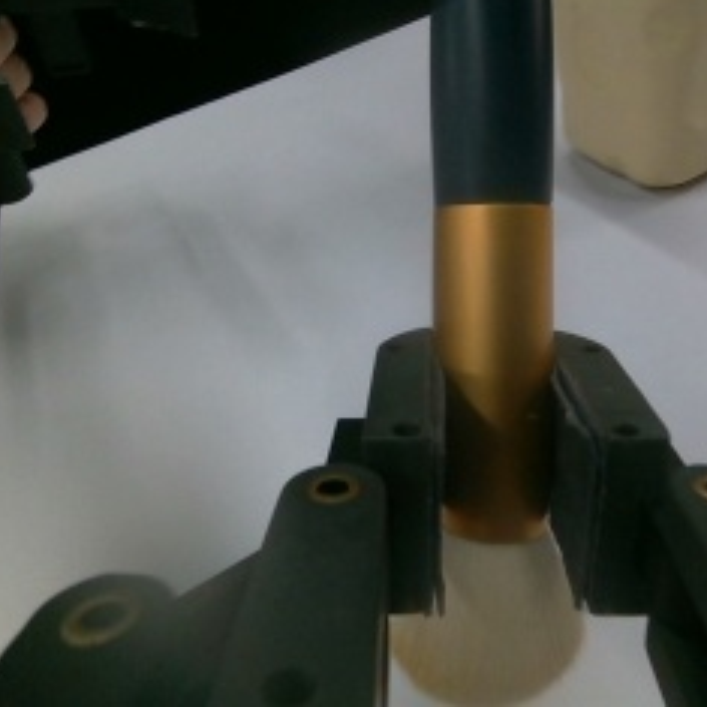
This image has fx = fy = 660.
Measure the gold ferrule at pixel (x=494, y=236) for me, longest side. (in cm) Digits only.
4.0
Estimate the gold ferrule at pixel (x=494, y=236)'s real width, not how big it looks in the image. (in cm) Digits only.
1.3
depth from camera for the makeup brush at pixel (x=479, y=654)
(in cm) Digits only.
7.8
